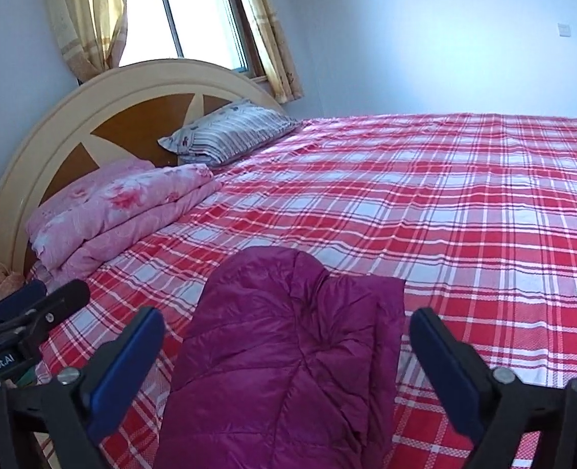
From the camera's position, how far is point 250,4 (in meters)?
1.44

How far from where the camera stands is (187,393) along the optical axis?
0.785 feet

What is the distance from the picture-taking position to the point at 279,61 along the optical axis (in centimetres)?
158.8

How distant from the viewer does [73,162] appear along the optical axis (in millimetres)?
917

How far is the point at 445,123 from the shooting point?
103.5 cm

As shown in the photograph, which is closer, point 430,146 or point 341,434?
point 341,434

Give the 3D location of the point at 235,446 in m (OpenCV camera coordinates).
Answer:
(-0.037, 0.153, 0.186)

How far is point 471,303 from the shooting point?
1.092ft

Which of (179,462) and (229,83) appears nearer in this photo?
(179,462)

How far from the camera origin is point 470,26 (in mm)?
1284

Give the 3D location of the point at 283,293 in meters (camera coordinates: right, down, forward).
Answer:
(-0.005, 0.062, 0.324)

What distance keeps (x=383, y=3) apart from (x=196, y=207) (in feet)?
5.62

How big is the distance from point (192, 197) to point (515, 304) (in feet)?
2.58

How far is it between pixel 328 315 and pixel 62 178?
1.07 meters

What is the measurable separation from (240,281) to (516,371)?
0.32 metres

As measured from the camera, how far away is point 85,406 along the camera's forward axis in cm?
6.1

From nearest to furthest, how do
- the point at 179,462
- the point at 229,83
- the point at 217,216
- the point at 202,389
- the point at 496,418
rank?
1. the point at 496,418
2. the point at 179,462
3. the point at 202,389
4. the point at 217,216
5. the point at 229,83

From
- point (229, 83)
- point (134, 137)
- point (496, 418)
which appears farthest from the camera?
point (229, 83)

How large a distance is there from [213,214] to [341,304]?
1.764ft

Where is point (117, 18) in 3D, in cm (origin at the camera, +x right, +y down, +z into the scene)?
(-72.6, -91.1, 94.8)

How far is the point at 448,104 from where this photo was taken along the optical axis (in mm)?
1600

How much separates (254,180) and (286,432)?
78.2 centimetres

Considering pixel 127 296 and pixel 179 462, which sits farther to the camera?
pixel 127 296
